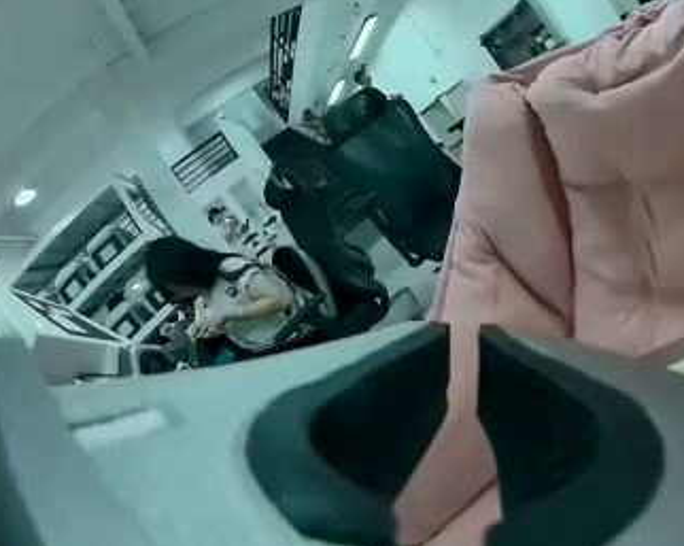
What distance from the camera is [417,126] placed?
1515 millimetres

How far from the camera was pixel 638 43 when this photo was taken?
0.184 meters

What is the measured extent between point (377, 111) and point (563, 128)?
1.422m

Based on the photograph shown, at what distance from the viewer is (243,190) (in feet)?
18.066

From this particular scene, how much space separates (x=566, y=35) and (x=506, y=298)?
3.638 meters

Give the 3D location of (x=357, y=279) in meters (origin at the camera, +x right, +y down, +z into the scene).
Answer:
(0.074, 0.031, 1.586)

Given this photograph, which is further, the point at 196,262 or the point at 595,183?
the point at 196,262

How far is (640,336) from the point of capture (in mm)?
301

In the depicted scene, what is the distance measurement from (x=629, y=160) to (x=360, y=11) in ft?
18.032

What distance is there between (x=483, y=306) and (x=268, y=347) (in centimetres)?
108.1

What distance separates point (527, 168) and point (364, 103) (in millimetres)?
1405

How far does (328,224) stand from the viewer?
5.205ft

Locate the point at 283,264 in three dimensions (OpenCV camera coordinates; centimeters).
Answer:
(-28.4, -3.8, 167.3)

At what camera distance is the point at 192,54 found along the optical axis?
266.5 cm

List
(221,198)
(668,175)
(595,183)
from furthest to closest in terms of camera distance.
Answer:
(221,198), (595,183), (668,175)

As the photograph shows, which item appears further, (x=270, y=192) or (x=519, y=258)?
(x=270, y=192)

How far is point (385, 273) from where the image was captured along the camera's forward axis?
3.123 meters

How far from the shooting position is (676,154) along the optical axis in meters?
0.199

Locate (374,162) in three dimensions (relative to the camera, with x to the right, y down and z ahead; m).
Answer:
(0.144, -0.536, 1.537)

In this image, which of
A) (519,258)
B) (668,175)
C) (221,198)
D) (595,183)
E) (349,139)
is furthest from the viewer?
(221,198)

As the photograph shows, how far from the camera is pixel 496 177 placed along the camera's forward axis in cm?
42.4

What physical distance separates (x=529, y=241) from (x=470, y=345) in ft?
0.564
